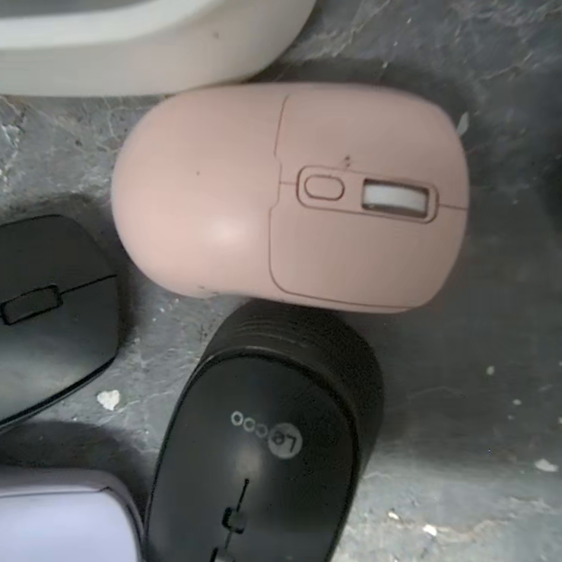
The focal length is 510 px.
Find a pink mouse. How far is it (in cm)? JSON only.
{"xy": [293, 194], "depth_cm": 13.0}
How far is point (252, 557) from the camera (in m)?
0.145
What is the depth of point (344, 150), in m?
0.132
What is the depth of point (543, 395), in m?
0.156
